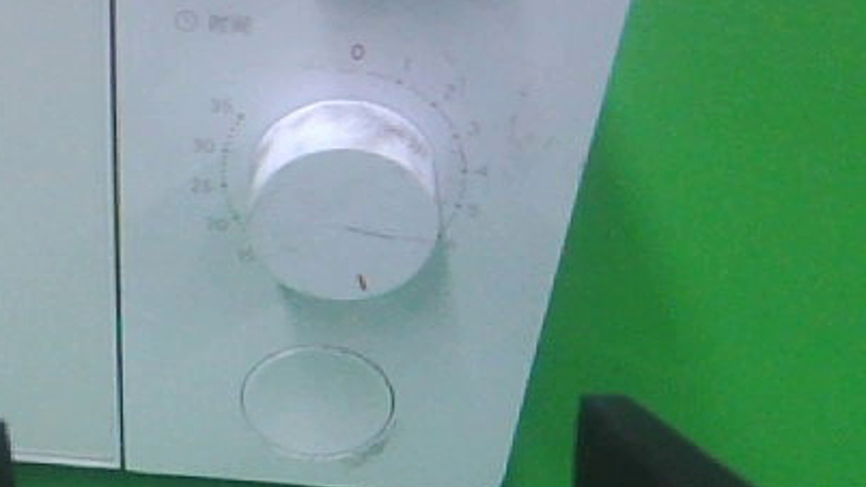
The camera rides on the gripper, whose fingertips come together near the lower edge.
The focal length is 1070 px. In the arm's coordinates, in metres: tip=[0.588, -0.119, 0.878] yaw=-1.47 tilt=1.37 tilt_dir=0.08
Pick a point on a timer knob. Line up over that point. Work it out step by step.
Timer knob: pixel (343, 216)
Going straight down, the gripper lands: below the image
Error right in the image ≈ 0.015 m
Error up in the image ≈ 0.083 m
Image right, in the arm's axes = (cos(yaw), sin(yaw)) = (cos(-1.47), sin(-1.47)) = (0.101, -0.995)
Image up, in the arm's axes = (-sin(yaw), cos(yaw)) = (0.995, 0.101)
Move = error right * image right + error up * image up = 0.015 * (0.101, -0.995) + 0.083 * (0.995, 0.101) = (0.084, -0.007) m
Target = tip + move = (0.588, -0.119) + (0.084, -0.007) = (0.672, -0.126) m
Length of the move = sqrt(0.084^2 + (-0.007)^2) = 0.084 m
Lined up to begin with (within 0.02 m)? 0.084 >= 0.02, so no
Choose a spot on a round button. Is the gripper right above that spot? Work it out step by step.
Round button: pixel (322, 401)
Going straight down, the gripper lands: below the image
Error right in the image ≈ 0.022 m
Error up in the image ≈ 0.099 m
Image right, in the arm's axes = (cos(yaw), sin(yaw)) = (cos(-1.47), sin(-1.47)) = (0.101, -0.995)
Image up, in the arm's axes = (-sin(yaw), cos(yaw)) = (0.995, 0.101)
Move = error right * image right + error up * image up = 0.022 * (0.101, -0.995) + 0.099 * (0.995, 0.101) = (0.101, -0.012) m
Target = tip + move = (0.588, -0.119) + (0.101, -0.012) = (0.689, -0.131) m
Length of the move = sqrt(0.101^2 + (-0.012)^2) = 0.102 m
Lined up (within 0.02 m)? 0.102 >= 0.02, so no
